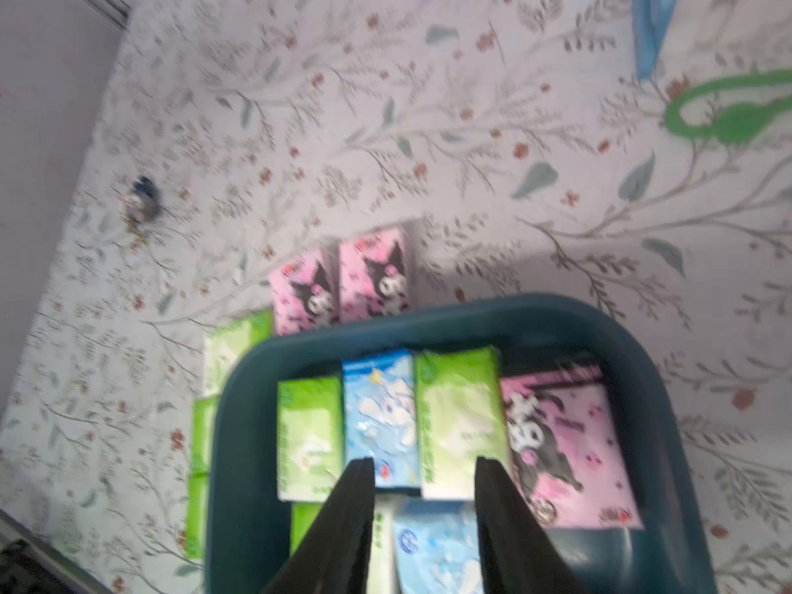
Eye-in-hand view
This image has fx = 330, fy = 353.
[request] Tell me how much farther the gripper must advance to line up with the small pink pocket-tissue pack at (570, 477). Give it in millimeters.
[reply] Something like 43 mm.
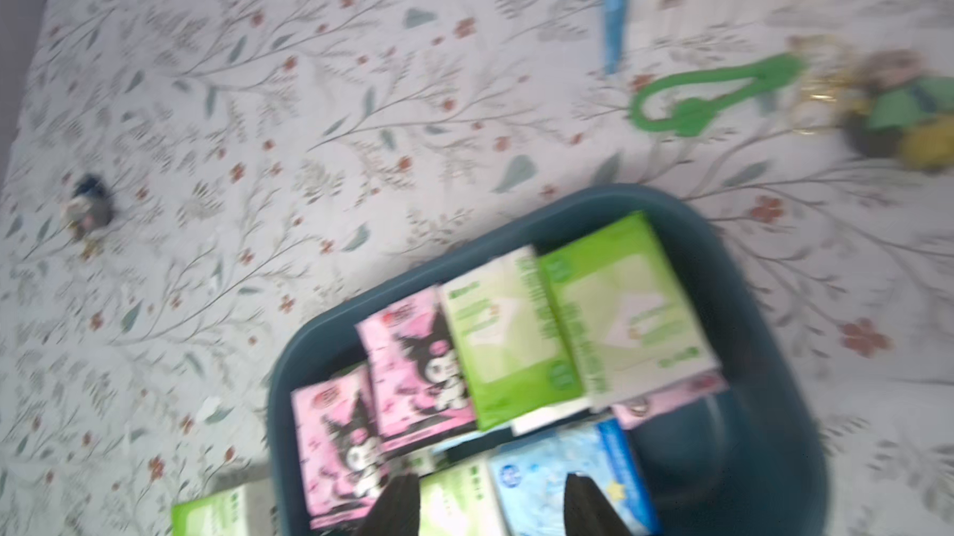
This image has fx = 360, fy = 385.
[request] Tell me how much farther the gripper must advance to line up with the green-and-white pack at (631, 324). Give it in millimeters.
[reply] Something like 73 mm.
